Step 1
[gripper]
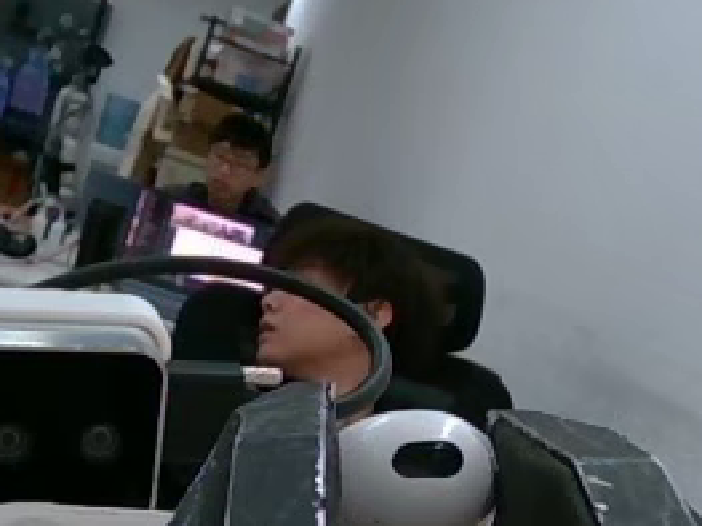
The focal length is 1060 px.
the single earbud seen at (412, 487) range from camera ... 98 mm
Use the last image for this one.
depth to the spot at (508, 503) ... 94 mm
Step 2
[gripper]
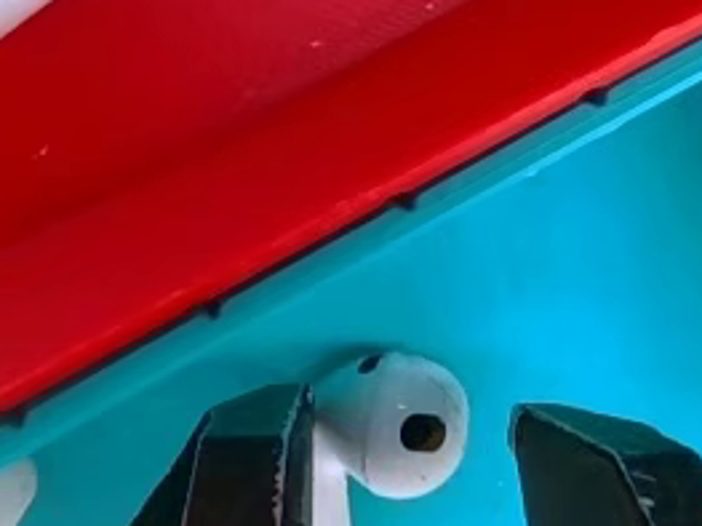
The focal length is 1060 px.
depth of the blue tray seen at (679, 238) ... 122 mm
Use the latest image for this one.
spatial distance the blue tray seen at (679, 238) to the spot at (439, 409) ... 39 mm
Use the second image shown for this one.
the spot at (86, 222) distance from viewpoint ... 103 mm
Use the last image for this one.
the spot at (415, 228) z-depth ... 81 mm
